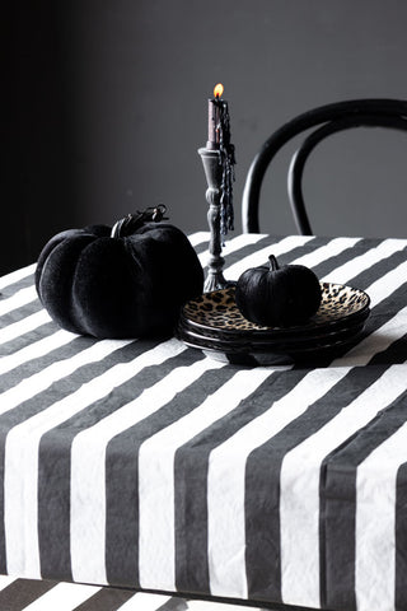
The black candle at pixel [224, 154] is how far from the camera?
196 centimetres
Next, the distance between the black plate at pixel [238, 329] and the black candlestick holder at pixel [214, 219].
22 centimetres
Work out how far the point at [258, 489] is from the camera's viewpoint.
153 centimetres
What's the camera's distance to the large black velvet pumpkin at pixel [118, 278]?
188 centimetres
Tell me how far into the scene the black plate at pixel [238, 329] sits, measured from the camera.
181 centimetres
